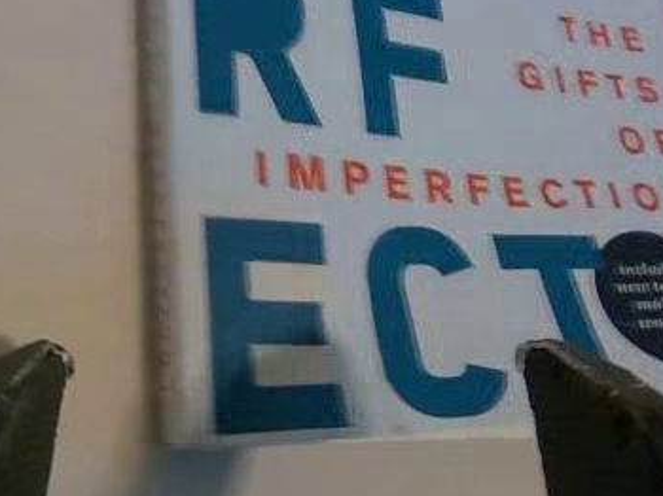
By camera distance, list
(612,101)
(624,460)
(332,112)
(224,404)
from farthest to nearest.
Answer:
1. (612,101)
2. (332,112)
3. (224,404)
4. (624,460)

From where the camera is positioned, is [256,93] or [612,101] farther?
[612,101]

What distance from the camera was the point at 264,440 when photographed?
0.412 ft

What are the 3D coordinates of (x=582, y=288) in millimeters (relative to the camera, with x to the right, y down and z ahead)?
(53, 9, 172)

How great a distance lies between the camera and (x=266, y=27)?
146 mm

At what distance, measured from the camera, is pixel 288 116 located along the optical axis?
0.470 feet

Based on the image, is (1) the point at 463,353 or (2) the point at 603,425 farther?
(1) the point at 463,353

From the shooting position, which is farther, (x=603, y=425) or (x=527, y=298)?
(x=527, y=298)

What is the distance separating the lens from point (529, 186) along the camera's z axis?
0.175 m

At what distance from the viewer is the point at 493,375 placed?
149mm

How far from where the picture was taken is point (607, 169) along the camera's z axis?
19.2 cm

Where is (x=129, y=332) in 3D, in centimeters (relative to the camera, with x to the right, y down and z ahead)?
(-3.3, 1.4, 12.1)

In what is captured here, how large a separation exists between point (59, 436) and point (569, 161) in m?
0.129

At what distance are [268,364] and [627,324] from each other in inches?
3.49

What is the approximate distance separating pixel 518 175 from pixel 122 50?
0.290 feet

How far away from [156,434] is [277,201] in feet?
0.149

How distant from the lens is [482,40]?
18.1cm

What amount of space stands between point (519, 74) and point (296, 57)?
0.062 metres

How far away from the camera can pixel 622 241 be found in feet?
0.609

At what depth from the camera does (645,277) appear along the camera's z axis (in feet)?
0.608

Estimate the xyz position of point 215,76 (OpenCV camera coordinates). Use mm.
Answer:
(-21, -30, 137)

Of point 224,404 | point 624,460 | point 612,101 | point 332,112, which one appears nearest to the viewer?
point 624,460

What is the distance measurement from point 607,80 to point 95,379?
15.1cm
